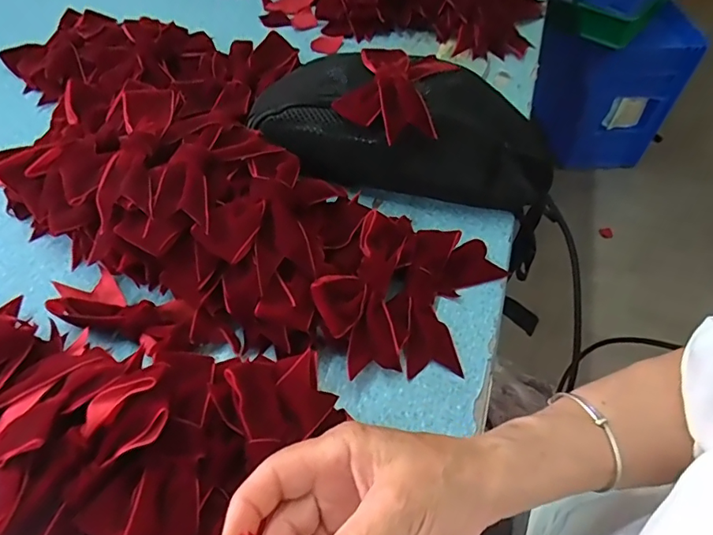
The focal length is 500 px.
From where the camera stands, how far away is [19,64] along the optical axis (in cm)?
54.7

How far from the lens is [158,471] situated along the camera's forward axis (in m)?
0.270

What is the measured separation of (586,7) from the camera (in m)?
1.075

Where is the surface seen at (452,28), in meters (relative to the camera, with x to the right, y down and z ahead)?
(0.117, -0.292, 0.609)

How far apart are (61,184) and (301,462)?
0.894ft

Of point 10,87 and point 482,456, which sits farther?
point 10,87

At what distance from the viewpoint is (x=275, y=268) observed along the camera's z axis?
342 millimetres

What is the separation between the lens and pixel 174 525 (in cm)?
26.5

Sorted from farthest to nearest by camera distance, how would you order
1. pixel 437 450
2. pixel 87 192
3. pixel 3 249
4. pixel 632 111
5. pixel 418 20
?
pixel 632 111
pixel 418 20
pixel 3 249
pixel 87 192
pixel 437 450

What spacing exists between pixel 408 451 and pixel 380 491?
0.076 ft

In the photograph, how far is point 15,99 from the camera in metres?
0.535

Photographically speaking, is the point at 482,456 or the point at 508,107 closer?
the point at 482,456

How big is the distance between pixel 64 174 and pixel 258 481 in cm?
27.2

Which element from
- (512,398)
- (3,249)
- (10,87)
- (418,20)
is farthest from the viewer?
(512,398)

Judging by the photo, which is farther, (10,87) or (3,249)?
(10,87)

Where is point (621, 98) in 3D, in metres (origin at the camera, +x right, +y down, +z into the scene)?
(0.638, -0.406, 1.194)

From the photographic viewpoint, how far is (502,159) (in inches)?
16.71

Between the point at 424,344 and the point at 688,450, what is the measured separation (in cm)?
17.2

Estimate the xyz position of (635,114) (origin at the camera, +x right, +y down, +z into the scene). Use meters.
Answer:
(0.696, -0.383, 1.240)

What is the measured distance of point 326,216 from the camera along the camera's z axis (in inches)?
15.53

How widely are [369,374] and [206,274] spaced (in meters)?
0.137

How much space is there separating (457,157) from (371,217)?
105mm

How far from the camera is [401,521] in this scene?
0.220 m
